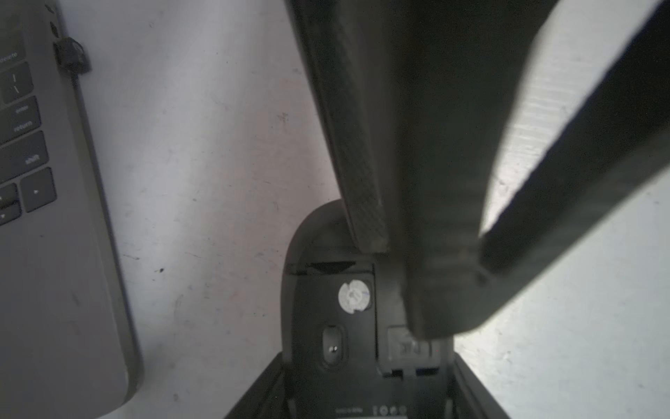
Prompt: How far is the point located at x=70, y=54 from me, looking through this camera in inches?
Response: The depth is 4.6 in.

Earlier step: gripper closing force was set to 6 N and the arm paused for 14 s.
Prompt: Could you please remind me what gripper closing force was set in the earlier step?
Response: 6 N

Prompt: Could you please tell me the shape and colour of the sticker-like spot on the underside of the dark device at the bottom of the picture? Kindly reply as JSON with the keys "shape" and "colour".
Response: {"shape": "round", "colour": "white"}

Prompt: Distance of the surface at x=337, y=265 from the lens in inches?
Response: The depth is 3.3 in.

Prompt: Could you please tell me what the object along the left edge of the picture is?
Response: A laptop

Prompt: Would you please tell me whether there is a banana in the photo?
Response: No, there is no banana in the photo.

